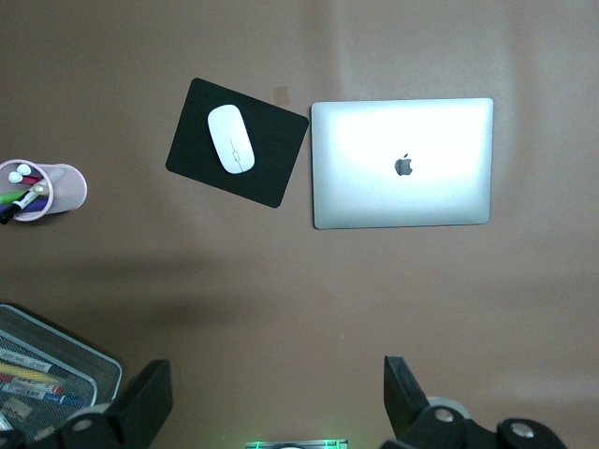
distance from the surface at (477,383) to the surface at (476,268) is roughly 219 mm
Looking through the camera, the surface at (106,126) is about 608 mm away.
In the real scene, the surface at (106,126) and the surface at (369,141) are separated by 444 mm, point to point.
